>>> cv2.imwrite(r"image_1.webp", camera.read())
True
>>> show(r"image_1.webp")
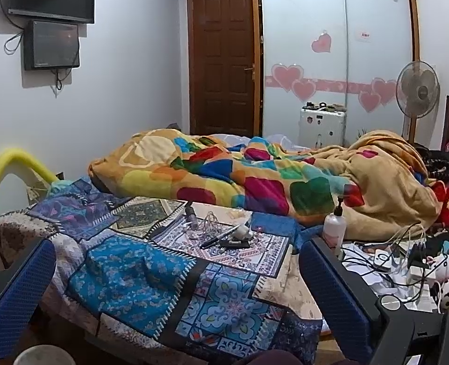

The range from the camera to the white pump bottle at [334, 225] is 78.8 centimetres.
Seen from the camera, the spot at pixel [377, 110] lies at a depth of 228.3 centimetres.
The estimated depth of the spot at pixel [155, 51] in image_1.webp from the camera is 257.9 centimetres.
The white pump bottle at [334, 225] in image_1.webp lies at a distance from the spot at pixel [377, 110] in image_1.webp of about 198.5 centimetres.
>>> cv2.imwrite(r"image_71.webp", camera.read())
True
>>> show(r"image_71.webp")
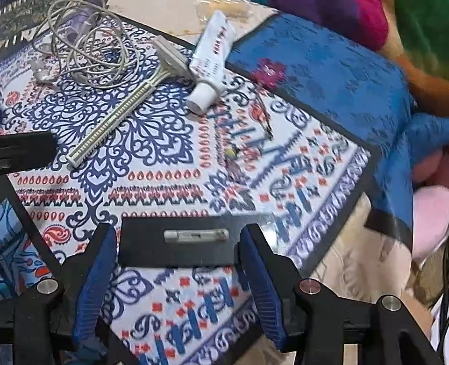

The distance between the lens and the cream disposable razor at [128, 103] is 17.0 centimetres.
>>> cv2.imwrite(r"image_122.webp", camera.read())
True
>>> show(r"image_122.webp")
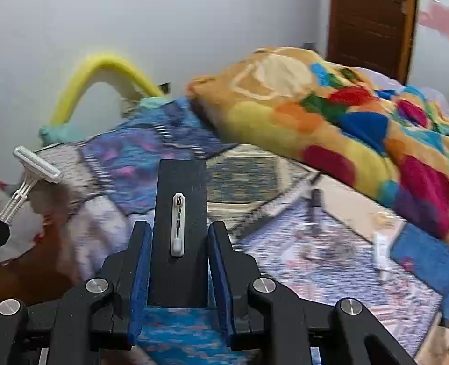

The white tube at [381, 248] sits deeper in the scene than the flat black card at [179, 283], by 30.1 centimetres.
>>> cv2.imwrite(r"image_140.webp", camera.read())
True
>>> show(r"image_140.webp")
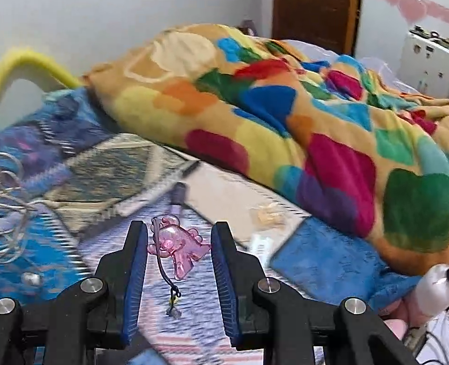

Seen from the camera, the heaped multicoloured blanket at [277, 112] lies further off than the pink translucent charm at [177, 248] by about 42.0 centimetres.
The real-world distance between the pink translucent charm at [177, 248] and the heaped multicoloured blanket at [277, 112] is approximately 47.0 centimetres.
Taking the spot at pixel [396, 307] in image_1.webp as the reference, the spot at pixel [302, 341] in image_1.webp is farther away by 41.2 centimetres.
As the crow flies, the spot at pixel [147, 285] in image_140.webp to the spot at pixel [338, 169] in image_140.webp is 33.7 centimetres.
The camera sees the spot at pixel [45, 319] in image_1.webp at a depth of 88.0 centimetres.
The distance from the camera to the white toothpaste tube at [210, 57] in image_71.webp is 18.3 centimetres.
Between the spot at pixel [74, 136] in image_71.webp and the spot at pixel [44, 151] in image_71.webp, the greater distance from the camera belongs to the spot at pixel [74, 136] in image_71.webp.
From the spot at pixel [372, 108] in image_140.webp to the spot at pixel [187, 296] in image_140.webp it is 50.1 centimetres.
